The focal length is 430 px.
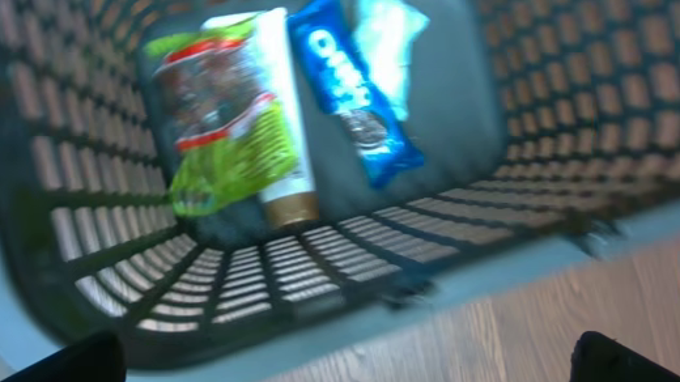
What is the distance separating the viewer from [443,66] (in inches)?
18.58

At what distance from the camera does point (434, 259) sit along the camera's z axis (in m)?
0.22

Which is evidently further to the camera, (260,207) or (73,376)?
(260,207)

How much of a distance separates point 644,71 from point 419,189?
21.5cm

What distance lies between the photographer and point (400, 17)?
1.397ft

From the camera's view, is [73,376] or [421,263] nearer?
[73,376]

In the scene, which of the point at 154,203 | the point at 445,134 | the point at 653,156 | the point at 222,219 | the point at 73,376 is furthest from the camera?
the point at 445,134

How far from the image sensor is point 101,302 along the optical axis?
7.65 inches

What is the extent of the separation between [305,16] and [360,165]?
0.15 metres

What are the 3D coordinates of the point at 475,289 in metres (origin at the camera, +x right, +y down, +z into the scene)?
(0.063, 0.046, 0.197)

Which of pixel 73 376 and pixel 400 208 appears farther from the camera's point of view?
pixel 400 208

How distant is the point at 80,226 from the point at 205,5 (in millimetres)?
275

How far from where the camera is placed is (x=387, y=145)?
0.41 metres

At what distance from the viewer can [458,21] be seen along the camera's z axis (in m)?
0.48

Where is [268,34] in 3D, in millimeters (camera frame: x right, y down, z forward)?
(-69, -151, 415)

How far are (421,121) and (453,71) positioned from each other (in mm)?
69

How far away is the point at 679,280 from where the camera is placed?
55.6 centimetres

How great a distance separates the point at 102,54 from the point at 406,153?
0.27 metres

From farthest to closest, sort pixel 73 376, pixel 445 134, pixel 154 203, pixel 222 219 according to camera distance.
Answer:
1. pixel 445 134
2. pixel 222 219
3. pixel 154 203
4. pixel 73 376

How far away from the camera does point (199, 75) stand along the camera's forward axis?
358 millimetres

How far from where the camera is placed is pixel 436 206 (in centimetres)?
38.4

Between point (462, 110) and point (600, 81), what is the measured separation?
0.477ft

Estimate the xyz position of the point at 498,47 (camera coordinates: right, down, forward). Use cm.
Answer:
(17.0, -15.3, 45.6)
